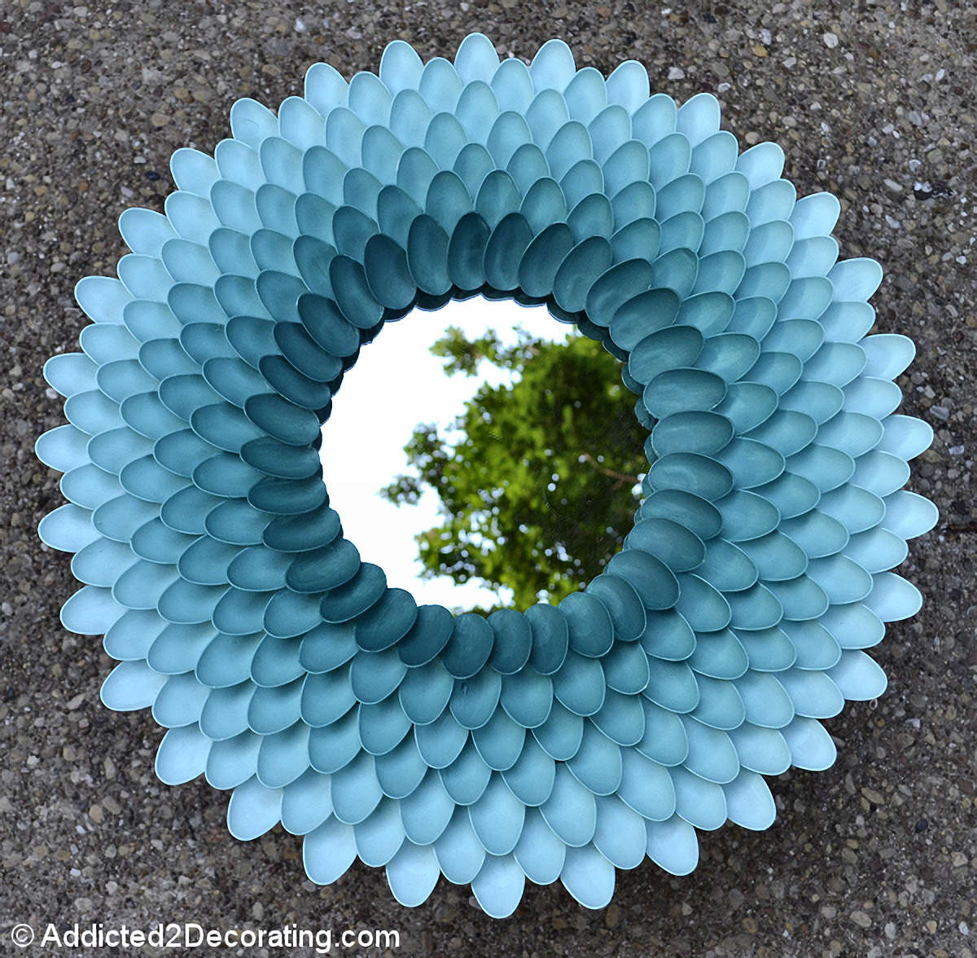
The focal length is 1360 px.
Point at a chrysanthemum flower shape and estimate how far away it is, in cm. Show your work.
Location: (536, 678)
Opposite edges: (85, 336), (905, 616)
Span in pixels = √((905 − 85)² + (616 − 336)²) = 866 px
Physical span ≈ 57.0 cm
Distance from the camera = focal length × physical span / span in pixels = 1360 × 57.0 / 866 = 89.5 cm
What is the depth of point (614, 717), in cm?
87.3
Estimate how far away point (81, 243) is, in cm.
110.6
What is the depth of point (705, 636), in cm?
88.5
